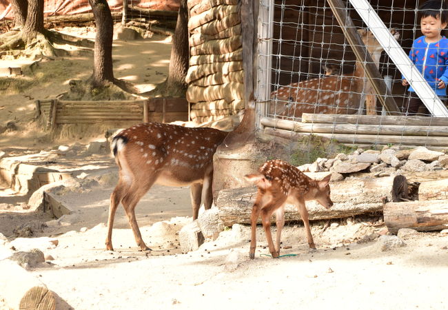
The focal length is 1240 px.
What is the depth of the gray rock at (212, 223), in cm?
1187.5
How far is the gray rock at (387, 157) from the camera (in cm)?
1166.4
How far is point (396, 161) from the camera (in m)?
11.344
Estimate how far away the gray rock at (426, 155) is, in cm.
1152.3
